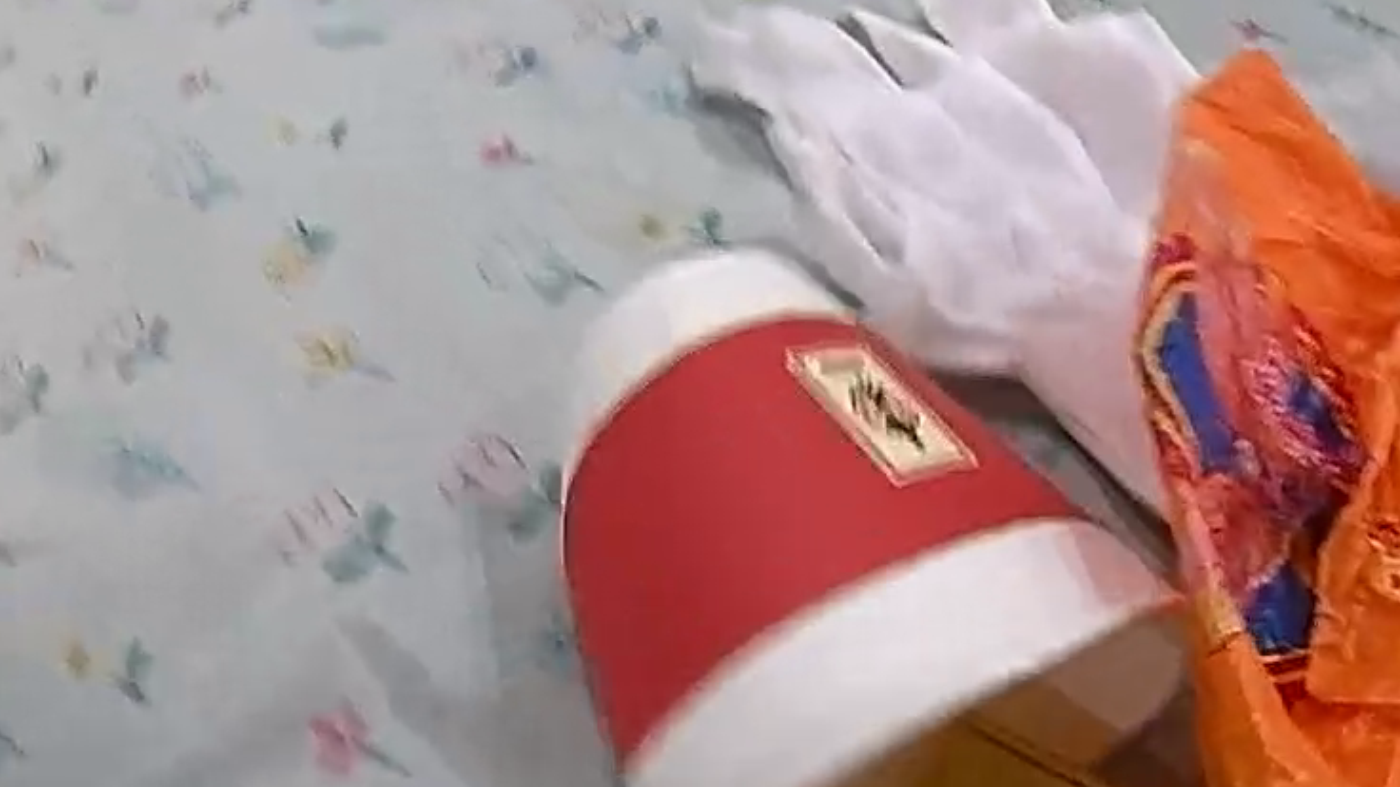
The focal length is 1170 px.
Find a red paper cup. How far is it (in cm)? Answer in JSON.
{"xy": [809, 565], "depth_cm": 13.6}
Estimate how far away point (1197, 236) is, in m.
0.17
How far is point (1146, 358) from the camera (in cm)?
15.4
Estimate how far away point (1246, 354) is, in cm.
16.1
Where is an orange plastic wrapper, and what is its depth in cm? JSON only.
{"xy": [1326, 326], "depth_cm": 17.0}
